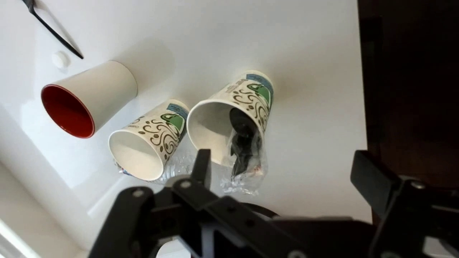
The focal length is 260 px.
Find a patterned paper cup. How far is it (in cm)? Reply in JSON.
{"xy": [148, 132], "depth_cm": 34.3}
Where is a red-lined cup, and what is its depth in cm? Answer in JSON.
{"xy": [83, 99], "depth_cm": 34.3}
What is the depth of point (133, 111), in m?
0.476
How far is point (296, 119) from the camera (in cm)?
36.7
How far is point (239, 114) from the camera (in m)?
0.264
